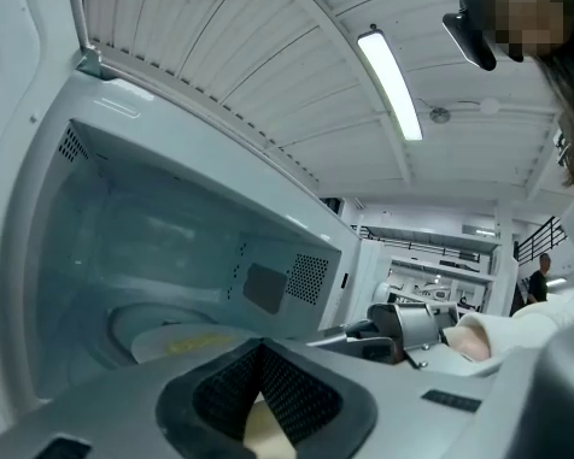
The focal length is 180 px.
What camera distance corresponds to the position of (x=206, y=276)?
0.383 m

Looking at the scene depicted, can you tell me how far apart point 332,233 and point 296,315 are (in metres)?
0.140

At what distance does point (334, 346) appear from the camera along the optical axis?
12.4cm

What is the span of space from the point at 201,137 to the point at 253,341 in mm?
130

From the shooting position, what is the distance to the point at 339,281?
9.98 inches

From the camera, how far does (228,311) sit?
0.363 metres

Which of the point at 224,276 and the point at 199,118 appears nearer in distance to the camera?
the point at 199,118

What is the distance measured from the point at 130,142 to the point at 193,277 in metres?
0.345

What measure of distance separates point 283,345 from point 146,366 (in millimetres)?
69

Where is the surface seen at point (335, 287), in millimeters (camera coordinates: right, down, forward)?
(71, 81, 249)

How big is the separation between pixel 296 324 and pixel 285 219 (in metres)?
0.178

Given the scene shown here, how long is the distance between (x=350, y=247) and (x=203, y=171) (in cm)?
22.2

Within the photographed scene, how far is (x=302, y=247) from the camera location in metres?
0.298

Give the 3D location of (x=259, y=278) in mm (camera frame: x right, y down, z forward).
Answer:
(-52, 96, 339)

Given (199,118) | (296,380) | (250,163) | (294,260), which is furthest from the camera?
(294,260)

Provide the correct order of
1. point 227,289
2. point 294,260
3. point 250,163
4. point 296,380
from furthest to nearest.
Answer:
1. point 227,289
2. point 294,260
3. point 250,163
4. point 296,380

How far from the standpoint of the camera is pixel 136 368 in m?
0.047

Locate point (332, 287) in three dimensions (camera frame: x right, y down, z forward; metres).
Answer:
(0.064, 0.079, 0.243)

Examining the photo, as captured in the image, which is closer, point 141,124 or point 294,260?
point 141,124

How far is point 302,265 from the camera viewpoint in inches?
11.30

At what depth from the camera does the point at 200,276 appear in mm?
373

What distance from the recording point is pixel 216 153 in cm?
11.4

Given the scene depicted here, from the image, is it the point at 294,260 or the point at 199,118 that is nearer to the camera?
the point at 199,118
